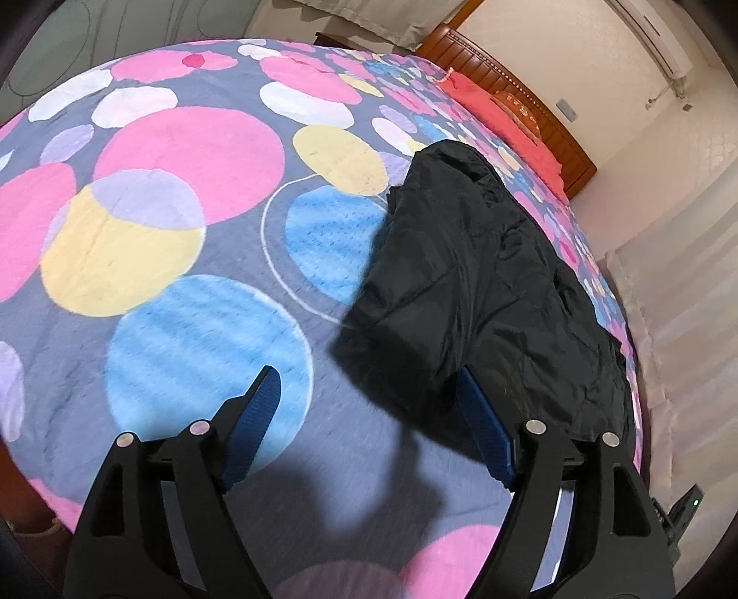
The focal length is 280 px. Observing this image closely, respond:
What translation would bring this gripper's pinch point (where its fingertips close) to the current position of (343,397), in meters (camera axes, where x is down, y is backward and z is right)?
(0.017, -0.011, -0.014)

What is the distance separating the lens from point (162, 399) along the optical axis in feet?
0.30

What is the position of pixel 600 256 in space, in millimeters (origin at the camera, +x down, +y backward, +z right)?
(-227, -1108, 1209)

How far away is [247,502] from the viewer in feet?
0.29

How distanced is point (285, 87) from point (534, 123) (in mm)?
1521

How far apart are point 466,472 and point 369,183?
25.5 cm

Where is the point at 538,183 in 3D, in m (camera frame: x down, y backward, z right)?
(-0.527, -1.036, 0.757)

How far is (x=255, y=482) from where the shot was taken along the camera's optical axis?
9.7 cm

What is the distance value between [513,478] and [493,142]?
1178 millimetres

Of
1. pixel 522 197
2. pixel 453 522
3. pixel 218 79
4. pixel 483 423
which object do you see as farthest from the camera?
pixel 522 197

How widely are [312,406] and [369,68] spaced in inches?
32.15

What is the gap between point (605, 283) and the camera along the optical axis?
0.92 meters

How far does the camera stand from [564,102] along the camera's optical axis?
1.22 m

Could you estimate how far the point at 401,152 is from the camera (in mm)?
330

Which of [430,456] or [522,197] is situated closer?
[430,456]

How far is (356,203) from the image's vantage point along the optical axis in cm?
22.7

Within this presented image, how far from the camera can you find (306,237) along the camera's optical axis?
0.588ft

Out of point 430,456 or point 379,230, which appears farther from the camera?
point 379,230

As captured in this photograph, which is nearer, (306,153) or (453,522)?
(453,522)

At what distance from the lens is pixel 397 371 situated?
135 millimetres

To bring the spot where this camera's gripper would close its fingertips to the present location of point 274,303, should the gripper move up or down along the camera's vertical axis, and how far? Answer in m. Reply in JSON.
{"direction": "up", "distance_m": 0.032}

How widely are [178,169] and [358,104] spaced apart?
313mm

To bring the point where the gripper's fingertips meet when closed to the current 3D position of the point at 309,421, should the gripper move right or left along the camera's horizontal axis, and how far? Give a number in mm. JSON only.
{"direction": "left", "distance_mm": 30}

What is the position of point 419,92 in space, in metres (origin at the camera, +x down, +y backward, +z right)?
(-0.660, -0.713, 0.157)

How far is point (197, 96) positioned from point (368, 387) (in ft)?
0.98

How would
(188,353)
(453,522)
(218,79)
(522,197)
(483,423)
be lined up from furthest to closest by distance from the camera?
(522,197)
(218,79)
(453,522)
(188,353)
(483,423)

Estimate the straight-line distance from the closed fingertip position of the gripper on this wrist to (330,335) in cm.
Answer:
3.6
